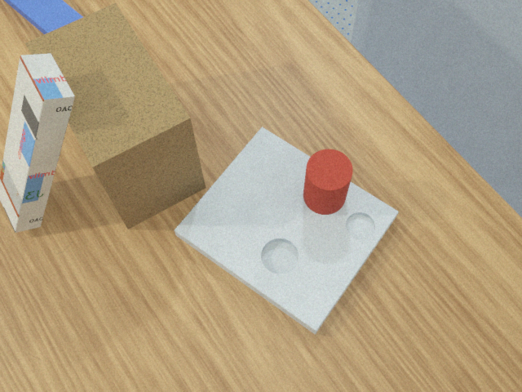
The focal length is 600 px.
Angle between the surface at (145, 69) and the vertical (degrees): 90 degrees
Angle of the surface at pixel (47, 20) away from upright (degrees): 90 degrees
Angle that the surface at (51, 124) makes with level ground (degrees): 90 degrees
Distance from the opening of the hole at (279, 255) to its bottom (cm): 0.7 centimetres
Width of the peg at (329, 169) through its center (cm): 3.5 centimetres
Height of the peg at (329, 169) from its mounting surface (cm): 4.5 centimetres
